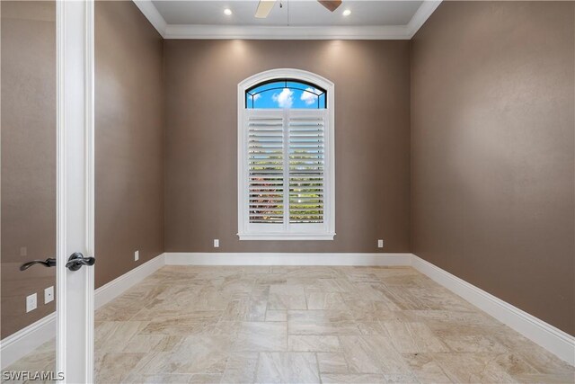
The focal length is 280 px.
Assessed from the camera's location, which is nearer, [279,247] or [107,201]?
[107,201]

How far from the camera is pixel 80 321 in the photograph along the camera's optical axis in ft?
3.58

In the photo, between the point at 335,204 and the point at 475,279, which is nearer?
the point at 475,279

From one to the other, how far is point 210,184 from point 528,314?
406 cm

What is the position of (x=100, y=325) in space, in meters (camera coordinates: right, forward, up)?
(-1.68, 2.53, -1.20)

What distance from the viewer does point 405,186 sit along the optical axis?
454 cm

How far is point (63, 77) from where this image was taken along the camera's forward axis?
3.31 ft

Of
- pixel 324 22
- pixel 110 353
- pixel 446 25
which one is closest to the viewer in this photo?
pixel 110 353

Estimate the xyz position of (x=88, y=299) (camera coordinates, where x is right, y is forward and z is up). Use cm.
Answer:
(-80, 114, -43)

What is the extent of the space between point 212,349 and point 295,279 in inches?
71.4

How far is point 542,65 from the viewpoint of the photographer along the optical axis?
7.22 ft

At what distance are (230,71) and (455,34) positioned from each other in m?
3.13

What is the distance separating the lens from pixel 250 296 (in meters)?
3.23

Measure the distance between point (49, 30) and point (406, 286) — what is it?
12.8ft

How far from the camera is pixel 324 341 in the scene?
7.47 feet

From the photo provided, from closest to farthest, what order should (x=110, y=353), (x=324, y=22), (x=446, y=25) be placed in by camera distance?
(x=110, y=353)
(x=446, y=25)
(x=324, y=22)

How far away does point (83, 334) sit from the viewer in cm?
111

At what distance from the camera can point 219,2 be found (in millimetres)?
3869

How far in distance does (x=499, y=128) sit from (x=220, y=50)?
394cm

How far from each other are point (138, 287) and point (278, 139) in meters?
2.83

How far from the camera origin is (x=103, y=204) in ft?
9.87

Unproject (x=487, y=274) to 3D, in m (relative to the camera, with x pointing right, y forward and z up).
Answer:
(1.99, 2.80, -0.82)
